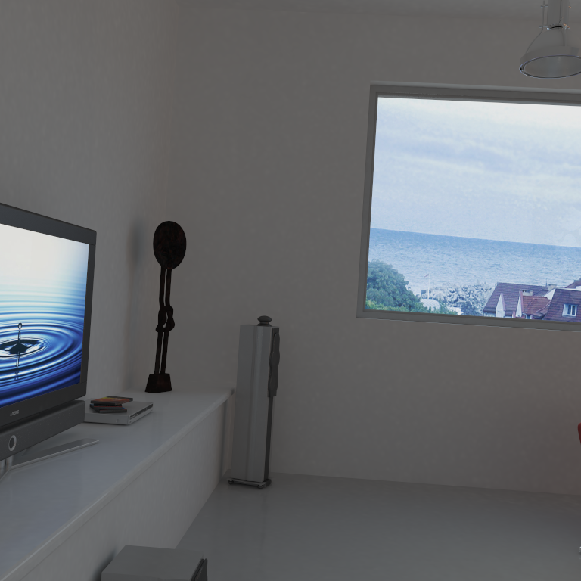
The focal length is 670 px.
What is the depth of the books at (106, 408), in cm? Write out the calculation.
Edges: (90, 408), (127, 409)
Actual span ≈ 18.3 cm
Span in pixels = √((127 − 90)² + (409 − 408)²) = 37 px
Distance from the camera = focal length × actual span / span in pixels = 670 × 18.3 / 37 = 331.4 cm
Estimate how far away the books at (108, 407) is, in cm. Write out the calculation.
Edges: (91, 407), (123, 407)
Actual span ≈ 16.1 cm
Span in pixels = 123 − 91 = 32 px
Distance from the camera = focal length × actual span / span in pixels = 670 × 16.1 / 32 = 337.1 cm
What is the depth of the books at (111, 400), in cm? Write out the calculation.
Edges: (90, 401), (132, 401)
Actual span ≈ 21.5 cm
Span in pixels = 132 − 90 = 42 px
Distance from the camera = focal length × actual span / span in pixels = 670 × 21.5 / 42 = 343.0 cm
